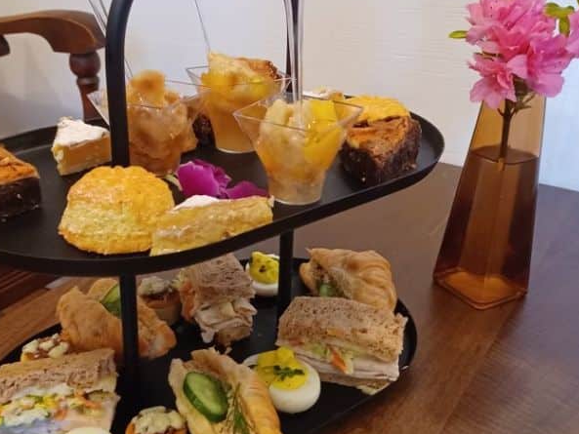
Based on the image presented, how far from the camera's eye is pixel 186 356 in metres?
0.72

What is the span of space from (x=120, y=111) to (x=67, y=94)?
4.36 ft

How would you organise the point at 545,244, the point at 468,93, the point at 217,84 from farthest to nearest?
the point at 468,93 → the point at 545,244 → the point at 217,84

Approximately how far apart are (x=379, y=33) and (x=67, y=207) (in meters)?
0.86

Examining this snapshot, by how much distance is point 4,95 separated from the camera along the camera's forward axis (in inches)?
76.4

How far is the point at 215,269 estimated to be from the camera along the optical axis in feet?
2.49

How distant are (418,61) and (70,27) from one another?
0.67 metres

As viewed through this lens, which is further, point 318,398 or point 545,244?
point 545,244

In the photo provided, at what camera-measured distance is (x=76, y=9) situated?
5.55ft

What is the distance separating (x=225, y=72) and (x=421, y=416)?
408mm

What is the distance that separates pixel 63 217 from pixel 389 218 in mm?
632

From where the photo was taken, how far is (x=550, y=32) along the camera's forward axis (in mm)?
702

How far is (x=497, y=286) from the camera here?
87 cm

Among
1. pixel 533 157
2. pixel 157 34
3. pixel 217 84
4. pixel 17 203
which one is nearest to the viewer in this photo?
pixel 17 203

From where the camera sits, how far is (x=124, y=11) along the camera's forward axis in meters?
0.53

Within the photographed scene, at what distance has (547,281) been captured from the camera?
91 cm

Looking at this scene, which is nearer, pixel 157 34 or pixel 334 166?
pixel 334 166

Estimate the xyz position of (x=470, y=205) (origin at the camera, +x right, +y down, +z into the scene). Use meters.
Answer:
(0.23, -0.02, 0.87)

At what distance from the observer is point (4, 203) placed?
0.56 metres

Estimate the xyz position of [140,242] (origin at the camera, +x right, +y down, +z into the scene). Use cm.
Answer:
(-12, 2, 53)

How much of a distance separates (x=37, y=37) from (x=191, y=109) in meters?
1.29

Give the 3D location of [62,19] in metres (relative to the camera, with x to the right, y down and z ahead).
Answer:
(-0.44, -0.39, 1.26)

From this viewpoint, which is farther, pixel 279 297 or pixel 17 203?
pixel 279 297
